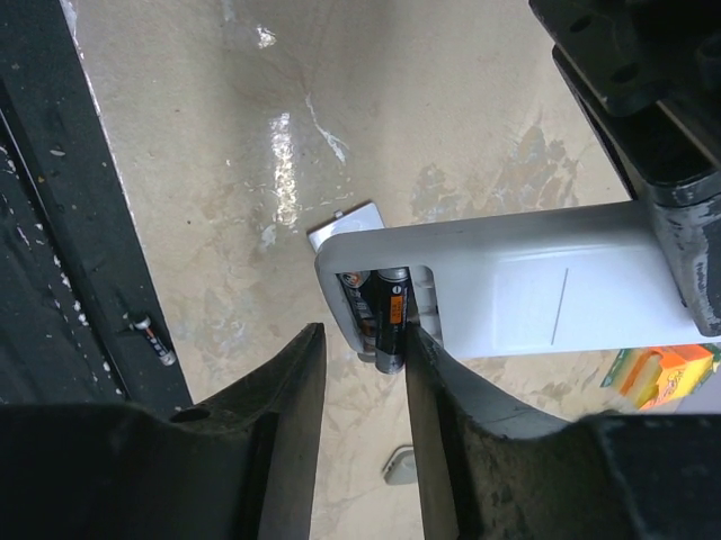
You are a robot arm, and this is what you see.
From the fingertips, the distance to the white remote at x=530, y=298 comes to 5.5 centimeters.
